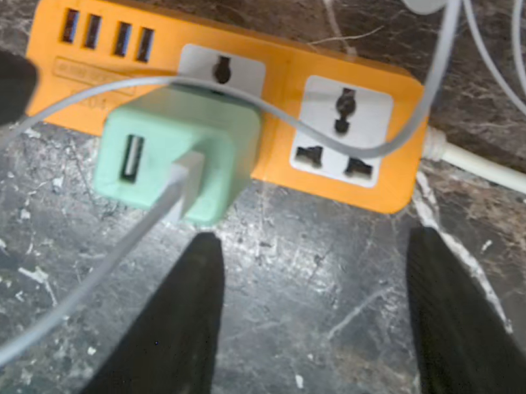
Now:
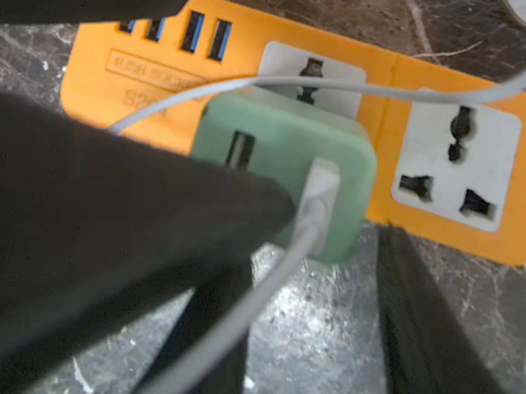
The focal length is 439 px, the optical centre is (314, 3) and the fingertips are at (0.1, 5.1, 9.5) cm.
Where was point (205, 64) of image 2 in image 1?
[134, 65]
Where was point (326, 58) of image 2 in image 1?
[233, 55]
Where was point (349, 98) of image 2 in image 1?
[253, 87]
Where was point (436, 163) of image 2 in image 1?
[324, 136]
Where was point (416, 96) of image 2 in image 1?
[306, 84]
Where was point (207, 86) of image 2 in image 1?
[136, 79]
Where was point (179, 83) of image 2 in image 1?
[113, 80]
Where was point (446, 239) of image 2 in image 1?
[335, 195]
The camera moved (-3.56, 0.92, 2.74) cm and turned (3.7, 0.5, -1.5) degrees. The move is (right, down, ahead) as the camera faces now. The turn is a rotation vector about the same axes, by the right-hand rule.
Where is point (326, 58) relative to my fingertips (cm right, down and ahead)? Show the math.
In image 1: (233, 55)
Lens distortion: small
With the camera's turn undone = (233, 55) rotated by (-3.7, -0.5, 1.5) degrees = (227, 82)
Parallax in x = 227 - 326 = -99 px
Pixels from centre = 227 - 314 = -87 px
Depth = (focal length × move right - pixels from centre × move ahead) / parallax = (439 × (-3.56) - (-87) × 2.74) / (-99) = (-1562.84 - (-238.38)) / (-99) = -1324.46 / (-99) = 13.4 cm
Right of the camera ≈ 0.4 cm
Down from the camera ≈ 1.5 cm
From the fingertips = (right, down, depth) - fingertips = (0.4, 1.5, 13.4) - (0.1, 5.1, 9.5) = (0.3, -3.6, 3.9) cm
Is that point where the fingertips would close? no
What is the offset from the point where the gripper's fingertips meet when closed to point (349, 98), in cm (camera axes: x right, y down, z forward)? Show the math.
In image 1: (253, 87)
Lens distortion: small
With the camera's turn undone = (253, 87) rotated by (-3.7, -0.5, 1.5) degrees = (246, 115)
Parallax in x = 246 - 349 = -103 px
Pixels from centre = 246 - 314 = -68 px
Depth = (focal length × move right - pixels from centre × move ahead) / parallax = (439 × (-3.56) - (-68) × 2.74) / (-103) = (-1562.84 - (-186.32)) / (-103) = -1376.52 / (-103) = 13.4 cm
Right of the camera ≈ 1.1 cm
Down from the camera ≈ 2.7 cm
From the fingertips = (right, down, depth) - fingertips = (1.1, 2.7, 13.4) - (0.1, 5.1, 9.5) = (1.0, -2.4, 3.9) cm
Is that point where the fingertips would close? no
